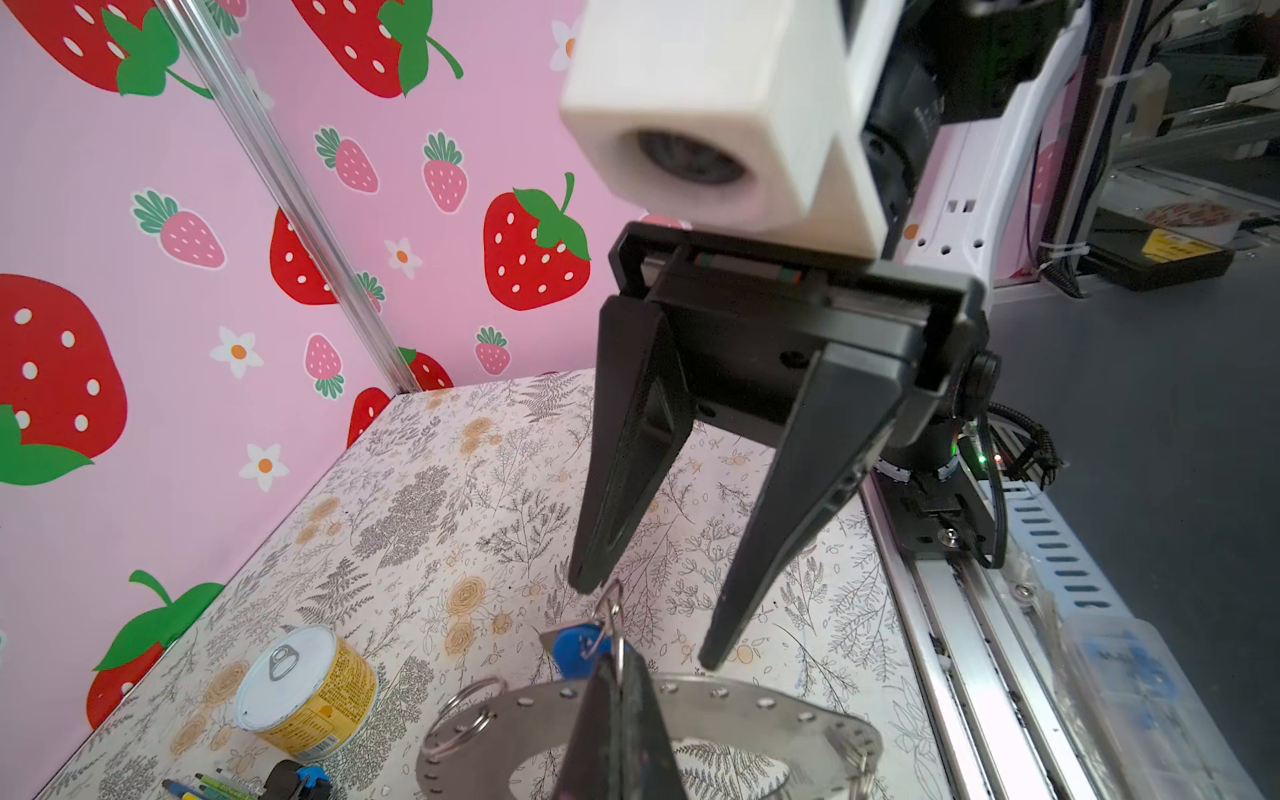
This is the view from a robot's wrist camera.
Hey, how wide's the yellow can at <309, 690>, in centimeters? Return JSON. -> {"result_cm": 9.5}
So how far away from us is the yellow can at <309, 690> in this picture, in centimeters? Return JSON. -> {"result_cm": 32.7}
